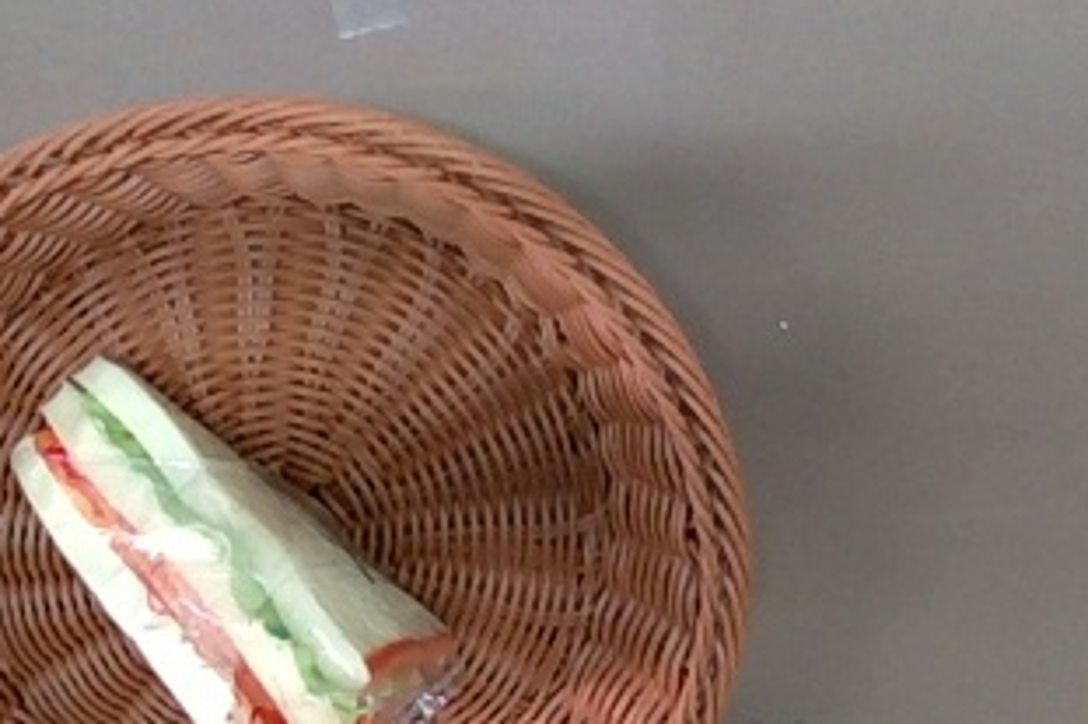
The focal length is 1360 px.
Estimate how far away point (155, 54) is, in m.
0.44
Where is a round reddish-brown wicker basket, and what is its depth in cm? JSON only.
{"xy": [467, 274], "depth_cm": 43.8}
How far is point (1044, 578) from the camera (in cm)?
46.8
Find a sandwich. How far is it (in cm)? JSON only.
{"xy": [225, 589], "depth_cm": 36.9}
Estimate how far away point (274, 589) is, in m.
0.37
